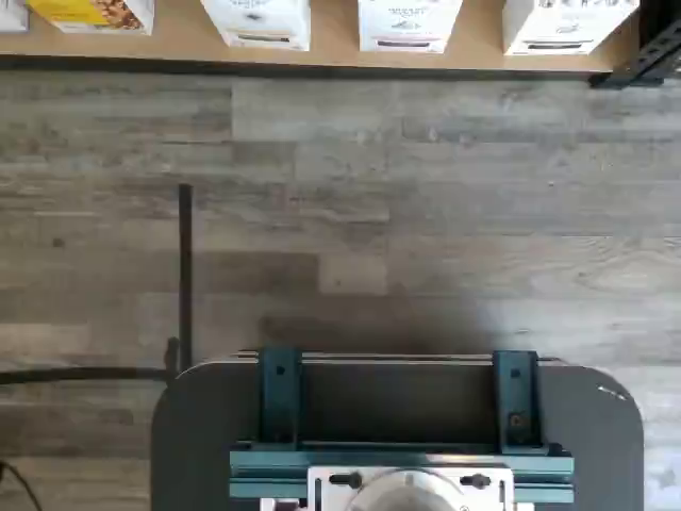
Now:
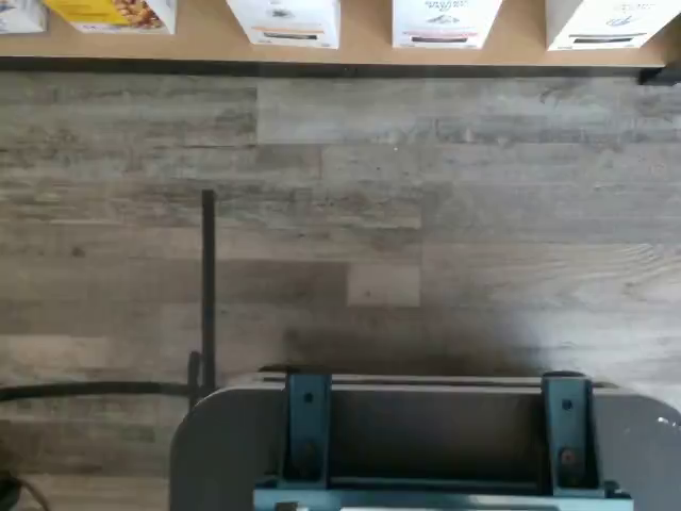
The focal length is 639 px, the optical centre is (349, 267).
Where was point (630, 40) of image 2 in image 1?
[579, 47]
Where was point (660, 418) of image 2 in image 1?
[600, 387]
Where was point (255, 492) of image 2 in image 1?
[231, 453]
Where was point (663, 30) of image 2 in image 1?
[610, 37]
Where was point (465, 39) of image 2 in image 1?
[428, 44]
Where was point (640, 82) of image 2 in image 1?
[590, 86]
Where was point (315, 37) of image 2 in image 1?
[287, 40]
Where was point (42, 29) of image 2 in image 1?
[24, 28]
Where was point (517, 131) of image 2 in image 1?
[478, 130]
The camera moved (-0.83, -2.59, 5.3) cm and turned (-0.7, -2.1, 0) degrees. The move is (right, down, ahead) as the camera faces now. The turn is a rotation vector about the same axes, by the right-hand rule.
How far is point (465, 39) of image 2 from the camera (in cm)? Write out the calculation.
In image 1: (428, 44)
Lens distortion: small
Corrected for the turn = (428, 44) rotated by (0.7, 2.1, 0) degrees = (452, 34)
Disparity in x = 452 - 465 = -13 px
Pixels from centre = 452 - 349 = 103 px
Depth = (focal length * move right - pixels from centre * move ahead) / disparity = (639 * (-0.83) - 103 * 5.3) / (-13) = (-530.37 - 545.9) / (-13) = -1076.27 / (-13) = 82.8 cm
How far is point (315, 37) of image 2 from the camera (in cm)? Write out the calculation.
In image 1: (287, 40)
Lens distortion: small
Corrected for the turn = (287, 40) rotated by (0.7, 2.1, 0) degrees = (310, 32)
Disparity in x = 310 - 315 = -5 px, too small to triangulate
Depth by eye ≈ 83.6 cm
